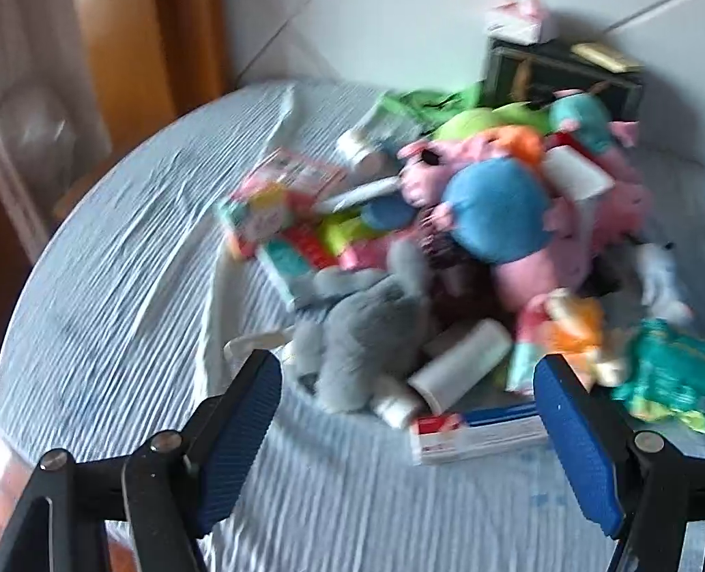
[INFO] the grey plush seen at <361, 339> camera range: 0.362 m.
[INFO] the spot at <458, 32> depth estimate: 0.726 m.
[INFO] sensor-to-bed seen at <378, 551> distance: 0.302 m.
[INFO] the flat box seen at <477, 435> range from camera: 0.359 m.
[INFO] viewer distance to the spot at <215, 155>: 0.679 m.
